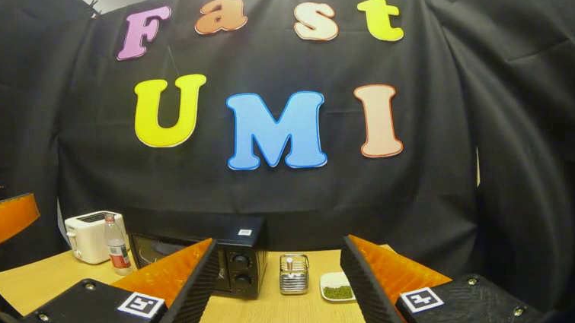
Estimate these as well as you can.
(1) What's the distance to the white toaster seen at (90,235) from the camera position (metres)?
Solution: Around 0.568 metres.
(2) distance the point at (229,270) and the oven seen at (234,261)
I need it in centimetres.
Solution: Around 4.6 centimetres.
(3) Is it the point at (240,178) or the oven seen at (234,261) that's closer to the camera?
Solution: The oven seen at (234,261).
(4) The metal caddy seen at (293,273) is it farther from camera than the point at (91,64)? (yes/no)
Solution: No.
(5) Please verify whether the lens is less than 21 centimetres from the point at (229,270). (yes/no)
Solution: No.
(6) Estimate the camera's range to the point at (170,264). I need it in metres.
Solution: Around 0.110 metres.
